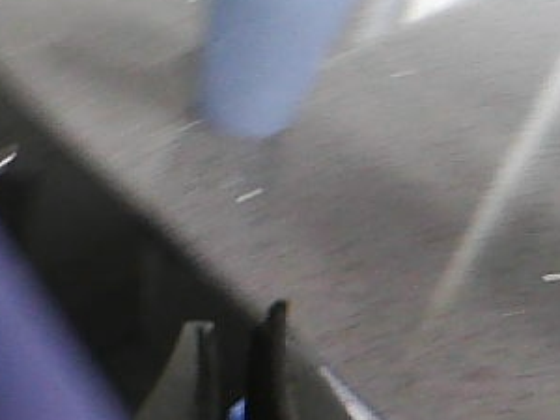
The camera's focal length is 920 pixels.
(1) What's the depth of the point at (14, 301) in this frame? I need it in centimetres.
Solution: Approx. 21.3cm.
(2) farther from camera: the point at (532, 120) than the point at (32, 109)?
Solution: Yep.
(3) The point at (32, 109) is how far from the point at (295, 387)? I need it in centimetres.
Solution: Approx. 41.3cm.
(4) Tell me the distance from the camera to the point at (284, 415). I need it in centimetres.
Solution: Approx. 9.1cm.
(5) Range to the point at (370, 325)? I need it in centimetres.
Solution: Approx. 42.8cm.
